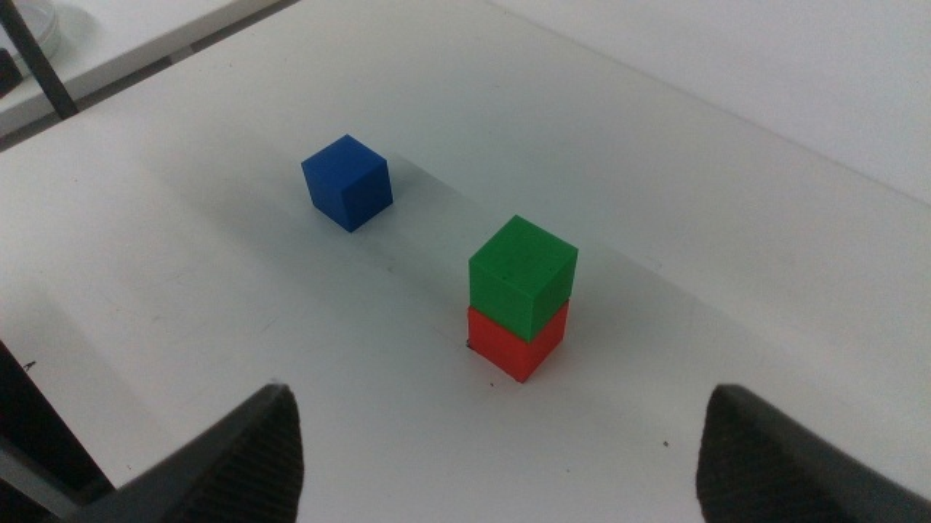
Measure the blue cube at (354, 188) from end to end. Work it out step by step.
Real size ~ 6.9 cm
Edges: (328, 147), (372, 217)
Size in the image = sqrt((372 - 328)**2 + (217 - 147)**2) = 83 px
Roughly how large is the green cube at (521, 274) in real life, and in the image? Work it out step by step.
Real size ~ 6.6 cm
Edges: (493, 318), (548, 233)
Size in the image = sqrt((548 - 493)**2 + (318 - 233)**2) = 101 px
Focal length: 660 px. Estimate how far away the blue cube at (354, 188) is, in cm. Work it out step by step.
Distance from the camera = focal length * real size / size in the image = 660 * 6.9 / 83 = 54.9 cm
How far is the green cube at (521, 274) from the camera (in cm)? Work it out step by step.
Distance from the camera = focal length * real size / size in the image = 660 * 6.6 / 101 = 43.1 cm
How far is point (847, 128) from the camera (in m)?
0.574
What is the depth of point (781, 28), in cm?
55.9
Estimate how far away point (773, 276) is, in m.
0.525
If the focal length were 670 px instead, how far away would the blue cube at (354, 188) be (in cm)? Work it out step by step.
Distance from the camera = focal length * real size / size in the image = 670 * 6.9 / 83 = 55.7 cm
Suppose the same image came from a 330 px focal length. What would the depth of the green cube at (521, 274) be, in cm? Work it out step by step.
Distance from the camera = focal length * real size / size in the image = 330 * 6.6 / 101 = 21.6 cm
